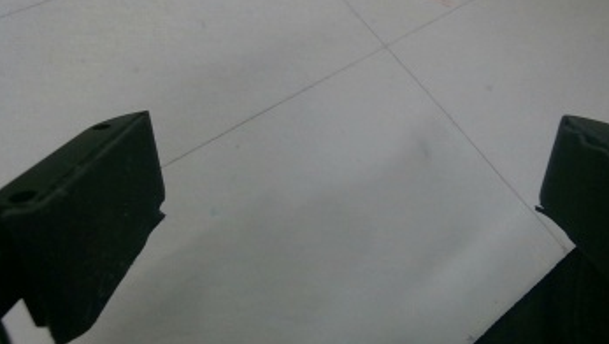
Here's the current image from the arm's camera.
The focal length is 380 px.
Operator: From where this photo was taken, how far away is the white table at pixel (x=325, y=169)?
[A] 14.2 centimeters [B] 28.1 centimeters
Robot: [A]
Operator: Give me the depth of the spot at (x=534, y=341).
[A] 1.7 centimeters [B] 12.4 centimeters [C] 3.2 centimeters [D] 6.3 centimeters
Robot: [B]
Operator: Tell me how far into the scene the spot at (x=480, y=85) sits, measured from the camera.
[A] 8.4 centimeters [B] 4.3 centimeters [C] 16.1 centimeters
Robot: [C]
